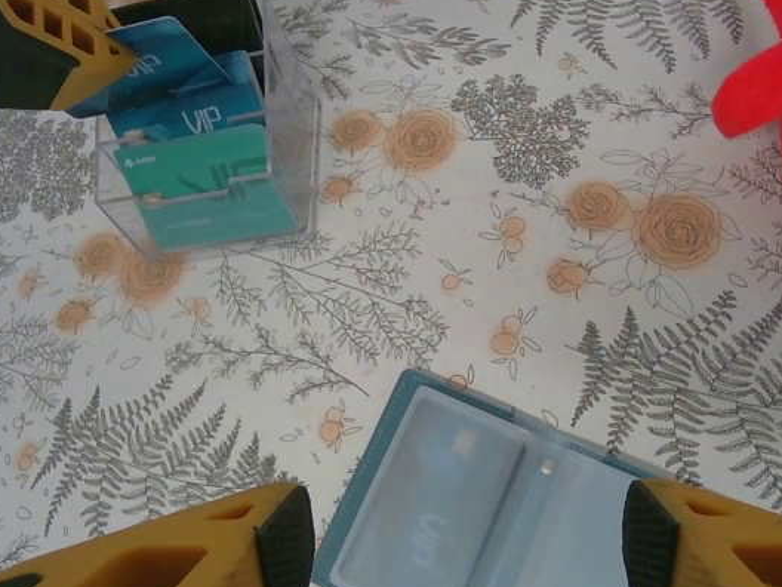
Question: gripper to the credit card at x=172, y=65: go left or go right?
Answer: left

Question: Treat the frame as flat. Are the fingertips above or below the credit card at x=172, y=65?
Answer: below

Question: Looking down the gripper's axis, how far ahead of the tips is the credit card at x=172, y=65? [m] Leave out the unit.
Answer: 0.238

